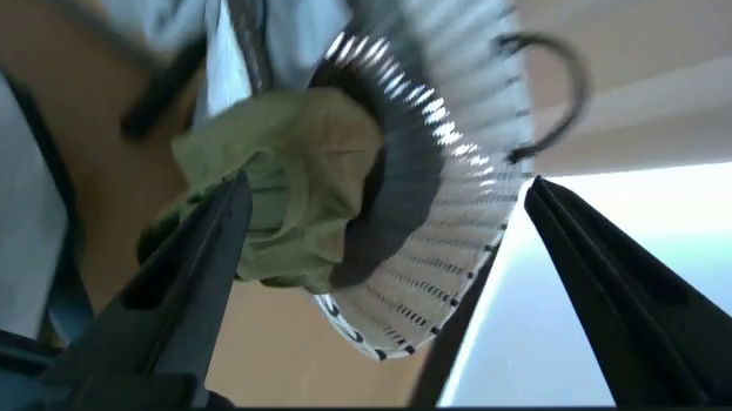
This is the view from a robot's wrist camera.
Input: Please determine how far apart the surface at <544, 273> and the surface at <495, 174> are. No need to be exact.
Output: 447 millimetres or so.
Input: Find the depth of the surface at <356, 133>. No need to be exact.
Output: I'd say 253 millimetres.
Input: depth of the surface at <640, 95>
No need to be exact.
Output: I'd estimate 583 millimetres.
Input: the surface at <512, 141> or the surface at <281, 79> nearer to camera
Output: The surface at <281, 79> is nearer the lens.
Input: What distance separates the surface at <495, 174> from the camera? No need to be exact.
Output: 461 millimetres.
